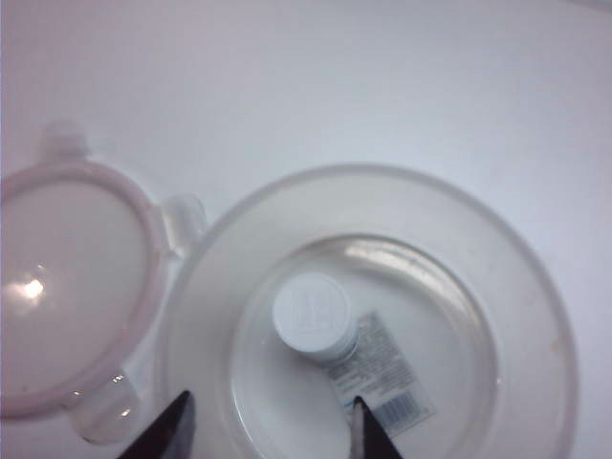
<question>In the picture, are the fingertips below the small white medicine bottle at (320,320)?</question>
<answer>Yes.</answer>
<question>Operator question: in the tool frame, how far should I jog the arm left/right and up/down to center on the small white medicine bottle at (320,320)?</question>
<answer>Right by 1.1cm, then down by 3.8cm.</answer>
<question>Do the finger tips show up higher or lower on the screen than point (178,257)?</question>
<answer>Lower.</answer>
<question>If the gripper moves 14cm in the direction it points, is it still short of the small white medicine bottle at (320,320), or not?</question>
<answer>No.</answer>
